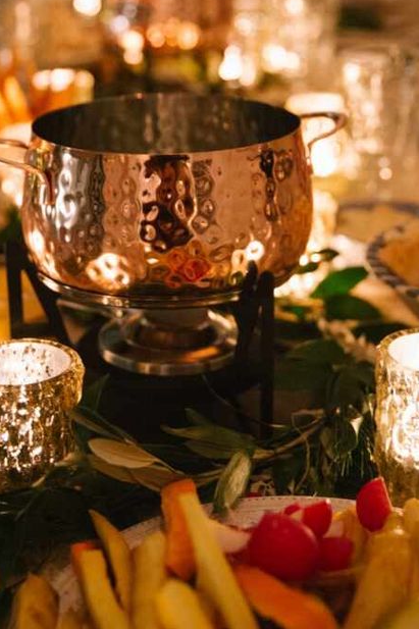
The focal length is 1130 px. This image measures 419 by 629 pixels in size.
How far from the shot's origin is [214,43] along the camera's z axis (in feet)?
6.80

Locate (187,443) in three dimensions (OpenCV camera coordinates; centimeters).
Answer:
(-2, 10, 84)

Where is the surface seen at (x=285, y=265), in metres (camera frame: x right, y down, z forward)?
(0.06, -0.04, 0.93)

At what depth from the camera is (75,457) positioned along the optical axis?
2.72ft

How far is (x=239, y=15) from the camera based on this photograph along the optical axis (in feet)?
7.18

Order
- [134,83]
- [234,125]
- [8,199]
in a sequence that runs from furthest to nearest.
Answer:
[134,83] → [8,199] → [234,125]

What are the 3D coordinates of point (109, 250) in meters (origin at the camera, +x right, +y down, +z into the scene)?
(-0.08, -0.05, 0.88)

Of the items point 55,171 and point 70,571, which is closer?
point 70,571

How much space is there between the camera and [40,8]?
2.35 m

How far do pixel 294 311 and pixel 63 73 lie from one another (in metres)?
0.92

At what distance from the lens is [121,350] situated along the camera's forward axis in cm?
98

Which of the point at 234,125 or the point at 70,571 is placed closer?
the point at 70,571

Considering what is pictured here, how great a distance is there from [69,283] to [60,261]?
0.07 ft

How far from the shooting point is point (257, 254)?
0.90m

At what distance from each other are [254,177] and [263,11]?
1.43m

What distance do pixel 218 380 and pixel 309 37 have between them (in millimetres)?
1461

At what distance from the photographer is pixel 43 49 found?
7.68 feet

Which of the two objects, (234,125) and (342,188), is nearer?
(234,125)

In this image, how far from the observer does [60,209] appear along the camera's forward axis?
888 mm

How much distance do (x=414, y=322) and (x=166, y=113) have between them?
0.34m

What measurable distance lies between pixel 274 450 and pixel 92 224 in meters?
0.22

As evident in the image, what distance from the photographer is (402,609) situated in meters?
0.61

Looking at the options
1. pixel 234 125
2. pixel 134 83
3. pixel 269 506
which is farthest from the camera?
pixel 134 83
